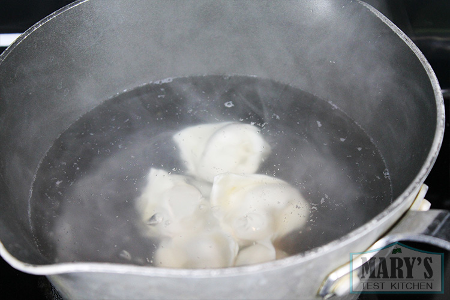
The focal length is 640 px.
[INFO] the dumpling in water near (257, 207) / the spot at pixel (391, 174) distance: 0.072m
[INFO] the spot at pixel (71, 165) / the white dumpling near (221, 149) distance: 0.079m
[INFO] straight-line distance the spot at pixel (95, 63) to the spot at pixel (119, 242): 0.108m
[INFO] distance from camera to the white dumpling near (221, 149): 0.336m
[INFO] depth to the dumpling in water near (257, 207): 0.306m
